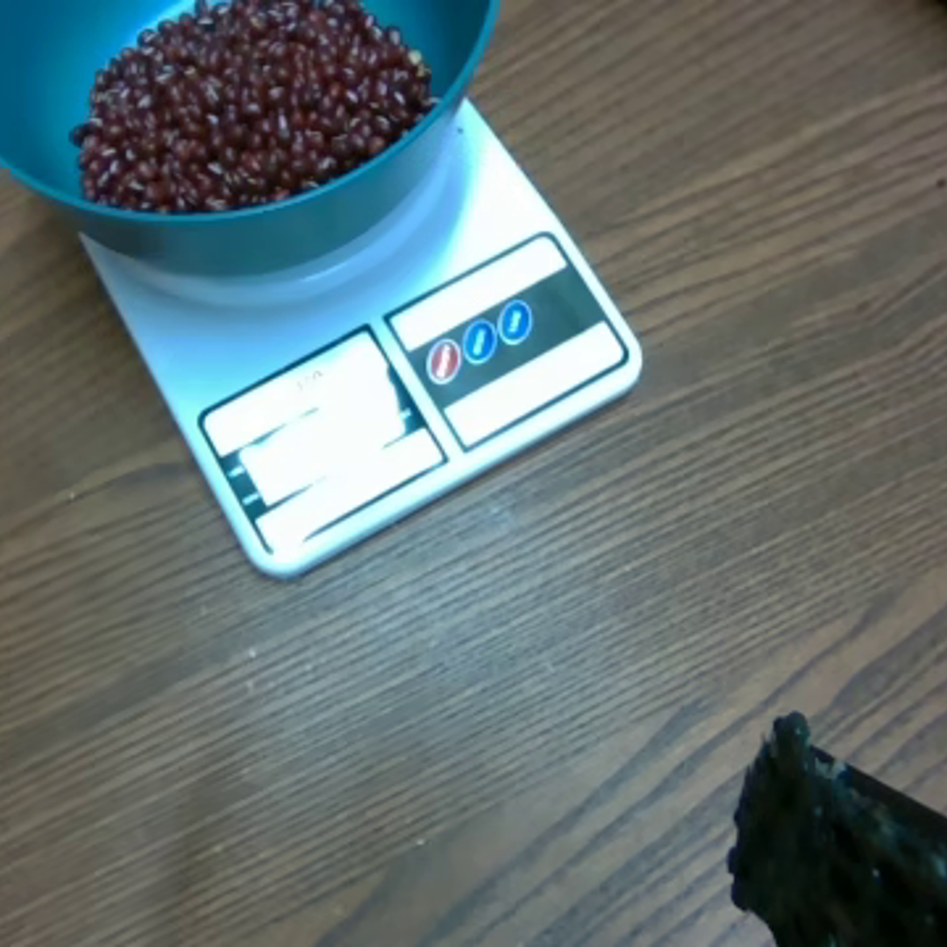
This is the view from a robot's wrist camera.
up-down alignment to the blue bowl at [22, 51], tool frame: 7.5 cm up
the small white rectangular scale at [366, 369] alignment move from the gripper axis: 0.6 cm right, 2.4 cm down
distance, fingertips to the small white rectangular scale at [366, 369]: 21.0 cm
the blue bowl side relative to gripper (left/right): left
